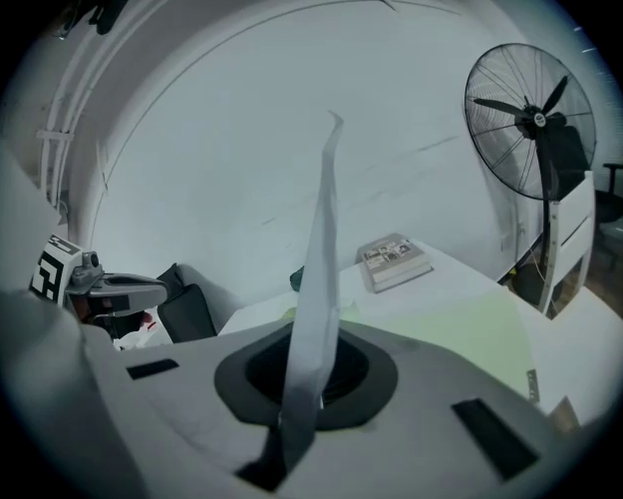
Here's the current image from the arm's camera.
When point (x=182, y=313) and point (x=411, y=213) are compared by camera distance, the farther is point (x=182, y=313).
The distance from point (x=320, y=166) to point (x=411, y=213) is 433 millimeters.
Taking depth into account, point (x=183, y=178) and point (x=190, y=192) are 89 millimeters apart.
